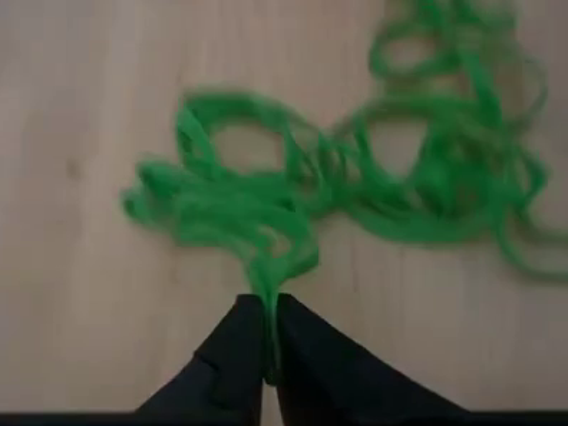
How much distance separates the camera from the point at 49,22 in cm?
23.3

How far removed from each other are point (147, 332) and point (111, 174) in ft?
0.234

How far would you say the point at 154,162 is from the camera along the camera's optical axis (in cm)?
19.3

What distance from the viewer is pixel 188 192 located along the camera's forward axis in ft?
0.585

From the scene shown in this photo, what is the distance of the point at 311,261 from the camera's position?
16.6 cm

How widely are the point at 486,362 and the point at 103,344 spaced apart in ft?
0.440

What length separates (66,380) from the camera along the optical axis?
6.66 inches

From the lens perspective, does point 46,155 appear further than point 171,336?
Yes

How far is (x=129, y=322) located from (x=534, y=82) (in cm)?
17.2

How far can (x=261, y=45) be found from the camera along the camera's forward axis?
20.4 cm

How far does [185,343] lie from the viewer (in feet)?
0.546

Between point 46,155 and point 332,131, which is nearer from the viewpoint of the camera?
point 332,131

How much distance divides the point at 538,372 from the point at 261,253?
94mm

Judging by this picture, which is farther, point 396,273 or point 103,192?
point 103,192

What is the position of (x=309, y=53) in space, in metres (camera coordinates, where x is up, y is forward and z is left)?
(0.066, 0.198, -0.010)

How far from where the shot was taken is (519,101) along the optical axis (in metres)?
0.176

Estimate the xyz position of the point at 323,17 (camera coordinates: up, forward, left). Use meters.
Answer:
(0.082, 0.203, -0.016)
